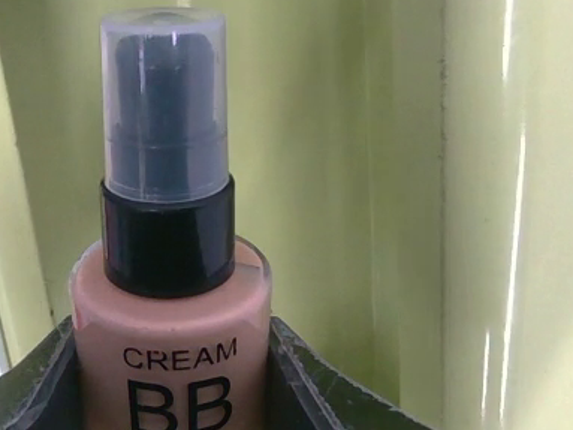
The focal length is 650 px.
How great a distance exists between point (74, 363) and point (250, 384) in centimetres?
3.1

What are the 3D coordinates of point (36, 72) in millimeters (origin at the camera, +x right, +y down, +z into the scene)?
(-72, -41, 180)

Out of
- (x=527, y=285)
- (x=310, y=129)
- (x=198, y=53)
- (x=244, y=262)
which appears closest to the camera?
(x=198, y=53)

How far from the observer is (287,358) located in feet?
0.360

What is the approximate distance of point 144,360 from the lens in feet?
0.333

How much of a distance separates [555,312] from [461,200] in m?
0.036

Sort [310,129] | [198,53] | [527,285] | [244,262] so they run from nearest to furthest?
[198,53] → [244,262] → [527,285] → [310,129]

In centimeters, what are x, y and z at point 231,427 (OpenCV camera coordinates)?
(-1.0, 3.8, 11.2)

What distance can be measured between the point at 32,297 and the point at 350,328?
0.146m

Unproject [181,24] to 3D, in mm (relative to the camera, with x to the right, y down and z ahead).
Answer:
(-15, -26, 91)

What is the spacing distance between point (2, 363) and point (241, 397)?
2.68 inches

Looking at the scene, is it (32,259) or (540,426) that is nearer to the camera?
(32,259)

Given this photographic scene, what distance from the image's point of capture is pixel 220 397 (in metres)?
0.108

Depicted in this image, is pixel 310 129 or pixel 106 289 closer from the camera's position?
pixel 106 289

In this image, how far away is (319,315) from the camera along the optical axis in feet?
0.824

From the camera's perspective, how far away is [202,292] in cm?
10.6

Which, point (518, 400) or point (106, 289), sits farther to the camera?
point (518, 400)

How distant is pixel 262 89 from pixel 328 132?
0.030m

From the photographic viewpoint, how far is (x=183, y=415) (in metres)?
0.106

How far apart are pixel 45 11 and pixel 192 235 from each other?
11.2cm

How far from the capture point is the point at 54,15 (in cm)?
18.1

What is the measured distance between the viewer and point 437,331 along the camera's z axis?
0.169m

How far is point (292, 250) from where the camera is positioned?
0.786ft
